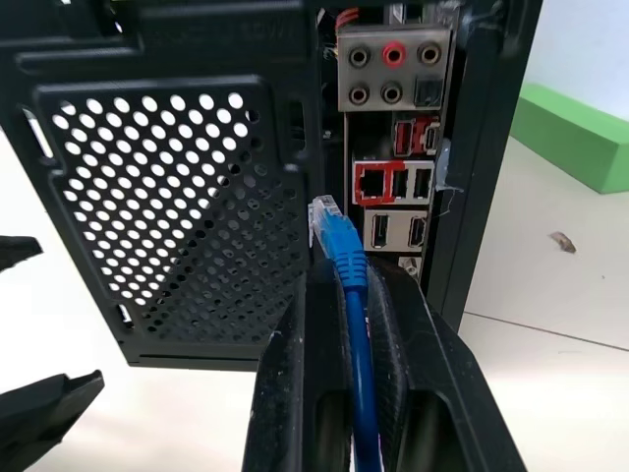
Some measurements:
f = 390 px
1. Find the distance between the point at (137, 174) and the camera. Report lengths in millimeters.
150 millimeters.
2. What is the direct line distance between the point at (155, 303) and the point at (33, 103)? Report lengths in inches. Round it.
4 inches.
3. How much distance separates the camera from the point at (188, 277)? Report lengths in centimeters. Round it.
18 centimeters.
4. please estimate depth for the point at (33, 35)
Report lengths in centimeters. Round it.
12 centimeters.
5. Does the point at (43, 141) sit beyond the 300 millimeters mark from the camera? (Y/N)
N.
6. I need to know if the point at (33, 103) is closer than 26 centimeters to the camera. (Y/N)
Y.
